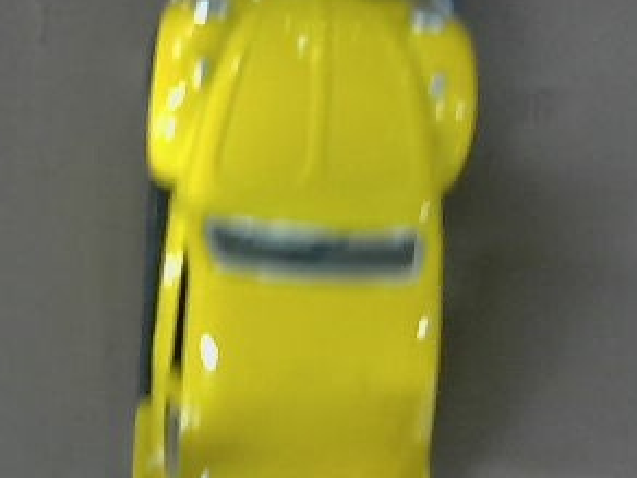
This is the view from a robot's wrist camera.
Depth check: which is nearer the camera, point (x=531, y=151) or point (x=365, y=376)? Format: JSON
Answer:
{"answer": "point (x=365, y=376)"}
Point (x=97, y=407) or point (x=227, y=239): which one is farther away from the camera? Format: JSON
Answer:
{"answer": "point (x=97, y=407)"}
Pick the nearer of point (x=374, y=169) and point (x=75, y=79). Format: JSON
Answer:
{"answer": "point (x=374, y=169)"}
How far is point (x=531, y=151) from point (x=75, y=79)? Measure in metres. Format: JSON
Answer:
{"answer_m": 0.077}
What's the depth of point (x=478, y=326) in this frame? Measure in metres. Format: JSON
Answer:
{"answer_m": 0.180}
